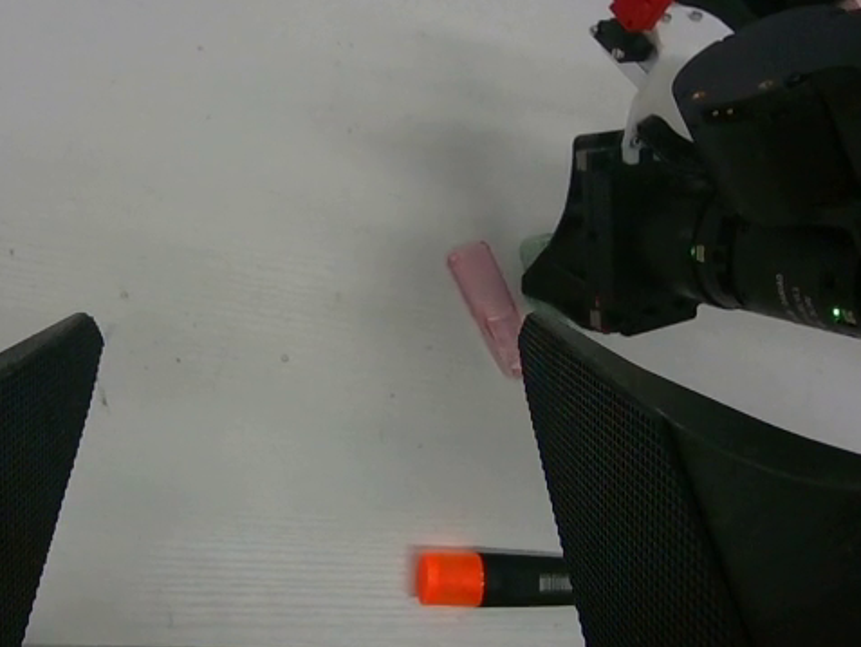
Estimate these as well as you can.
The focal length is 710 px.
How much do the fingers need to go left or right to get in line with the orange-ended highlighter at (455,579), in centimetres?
6.9 cm right.
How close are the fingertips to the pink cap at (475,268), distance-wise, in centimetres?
28.6 cm.
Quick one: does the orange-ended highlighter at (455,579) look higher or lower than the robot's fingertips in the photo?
Lower.
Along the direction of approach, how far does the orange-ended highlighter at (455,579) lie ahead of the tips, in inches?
1.4 in.
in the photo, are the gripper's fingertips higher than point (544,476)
Yes.
